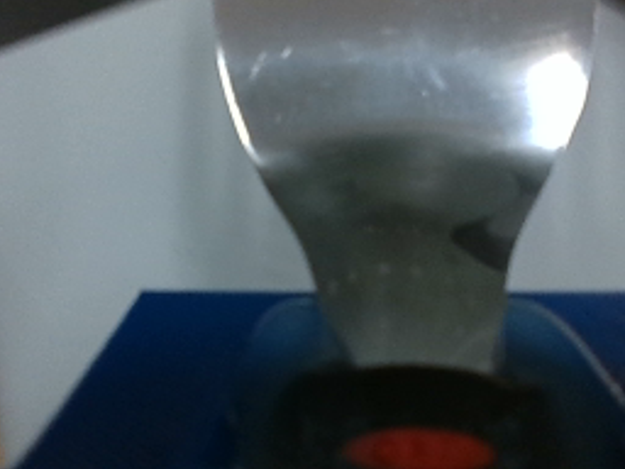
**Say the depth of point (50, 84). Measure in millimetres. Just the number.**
225

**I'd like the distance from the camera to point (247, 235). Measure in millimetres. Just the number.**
194

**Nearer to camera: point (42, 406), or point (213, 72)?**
point (42, 406)

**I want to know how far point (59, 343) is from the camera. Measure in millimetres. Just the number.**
190

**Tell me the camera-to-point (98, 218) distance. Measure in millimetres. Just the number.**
203

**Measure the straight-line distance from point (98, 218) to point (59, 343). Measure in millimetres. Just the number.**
34

